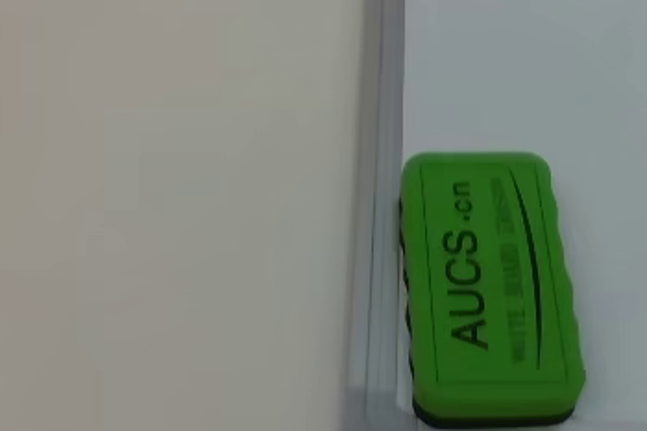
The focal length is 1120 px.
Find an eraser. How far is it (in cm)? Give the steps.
Position in the image: (485, 289)
Endpoints: (408, 295), (570, 282)
Size in the image = √((570 - 408)² + (295 - 282)²) = 163 px
Real size ≈ 5.9 cm
Depth = focal length × real size / size in the image = 1120 × 5.9 / 163 = 40.5 cm
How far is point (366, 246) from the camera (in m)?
0.436
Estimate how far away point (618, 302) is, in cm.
43.2
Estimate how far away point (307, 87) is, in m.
0.482
